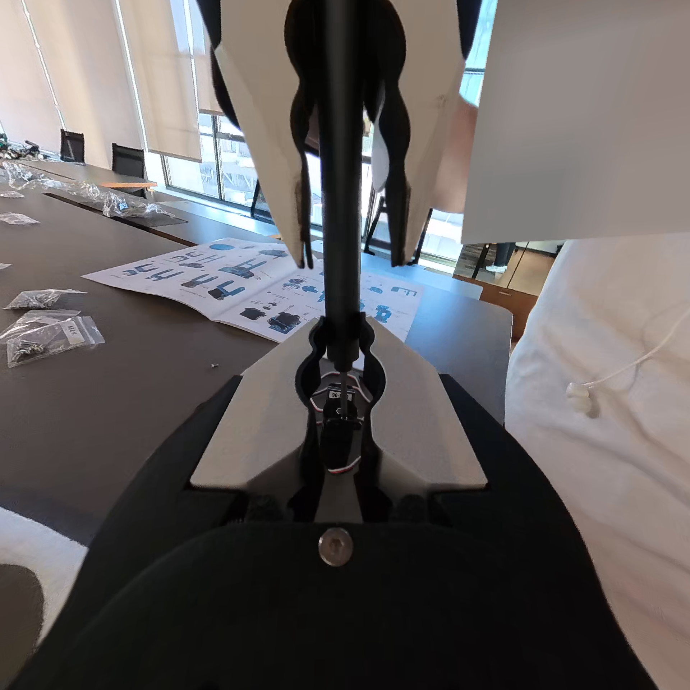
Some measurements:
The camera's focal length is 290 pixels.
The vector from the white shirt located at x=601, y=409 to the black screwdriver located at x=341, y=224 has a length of 20.7 centimeters.
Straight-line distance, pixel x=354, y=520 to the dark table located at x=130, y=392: 19.3 centimeters.
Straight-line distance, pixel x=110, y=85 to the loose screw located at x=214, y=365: 620.0 centimeters.
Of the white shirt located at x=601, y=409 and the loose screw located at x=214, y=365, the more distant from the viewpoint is the loose screw.
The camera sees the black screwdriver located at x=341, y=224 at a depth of 11.1 centimeters.
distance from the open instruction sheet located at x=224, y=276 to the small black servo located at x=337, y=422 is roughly 31.3 centimeters
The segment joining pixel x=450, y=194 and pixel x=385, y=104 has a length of 20.1 centimeters.
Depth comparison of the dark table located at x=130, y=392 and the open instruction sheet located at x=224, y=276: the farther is the open instruction sheet.
